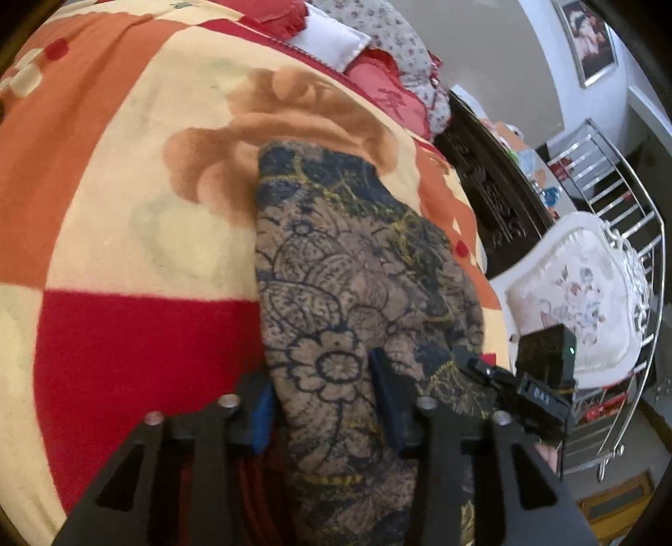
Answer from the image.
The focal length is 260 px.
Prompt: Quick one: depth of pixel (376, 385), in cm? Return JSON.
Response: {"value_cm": 9.7}

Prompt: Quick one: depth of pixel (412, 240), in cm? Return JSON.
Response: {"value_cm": 17.6}

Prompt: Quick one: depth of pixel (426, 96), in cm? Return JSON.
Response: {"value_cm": 76.8}

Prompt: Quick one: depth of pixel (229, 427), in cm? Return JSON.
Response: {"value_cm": 6.7}

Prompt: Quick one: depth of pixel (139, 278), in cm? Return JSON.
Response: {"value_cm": 9.0}

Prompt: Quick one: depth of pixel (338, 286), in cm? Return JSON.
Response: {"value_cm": 11.5}

